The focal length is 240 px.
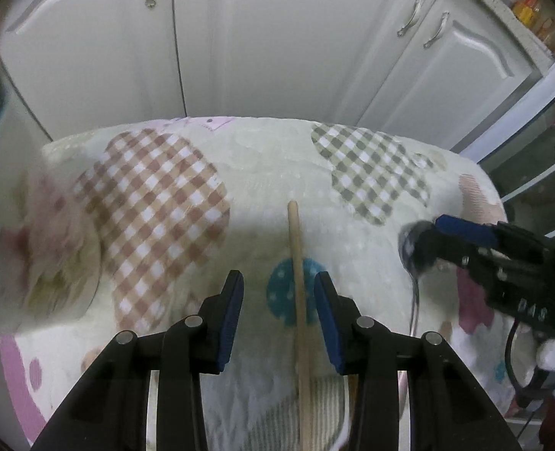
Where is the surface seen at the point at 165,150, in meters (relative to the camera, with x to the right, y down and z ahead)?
(-0.081, -0.054, 0.151)

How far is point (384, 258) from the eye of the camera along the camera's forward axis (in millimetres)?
155

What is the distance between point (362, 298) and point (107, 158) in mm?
212

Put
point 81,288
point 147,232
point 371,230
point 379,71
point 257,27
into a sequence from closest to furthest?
point 81,288 < point 147,232 < point 371,230 < point 257,27 < point 379,71

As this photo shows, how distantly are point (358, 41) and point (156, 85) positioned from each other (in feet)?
1.375

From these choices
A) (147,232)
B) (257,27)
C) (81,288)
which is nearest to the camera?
(81,288)

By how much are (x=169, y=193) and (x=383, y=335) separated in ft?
0.469

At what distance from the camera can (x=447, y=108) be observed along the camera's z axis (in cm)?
48.1

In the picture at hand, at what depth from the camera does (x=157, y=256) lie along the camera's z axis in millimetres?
129

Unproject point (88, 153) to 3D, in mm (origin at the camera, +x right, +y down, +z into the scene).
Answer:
(-155, -58, 139)

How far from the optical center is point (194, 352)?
6.8 centimetres

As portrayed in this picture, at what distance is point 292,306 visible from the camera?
0.134 m

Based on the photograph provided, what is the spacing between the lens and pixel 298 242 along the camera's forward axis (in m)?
0.147

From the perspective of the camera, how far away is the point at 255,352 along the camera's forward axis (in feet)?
0.398

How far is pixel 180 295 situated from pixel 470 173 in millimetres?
324

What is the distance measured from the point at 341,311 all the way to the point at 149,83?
527 millimetres

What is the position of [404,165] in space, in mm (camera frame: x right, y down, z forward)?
(115, -54, 186)

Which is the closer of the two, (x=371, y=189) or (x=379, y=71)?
(x=371, y=189)

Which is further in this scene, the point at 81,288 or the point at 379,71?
the point at 379,71

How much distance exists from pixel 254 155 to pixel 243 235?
59 millimetres

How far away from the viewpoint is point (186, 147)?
0.506 ft

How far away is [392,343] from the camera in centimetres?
6.6

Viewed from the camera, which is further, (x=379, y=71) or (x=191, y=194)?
(x=379, y=71)
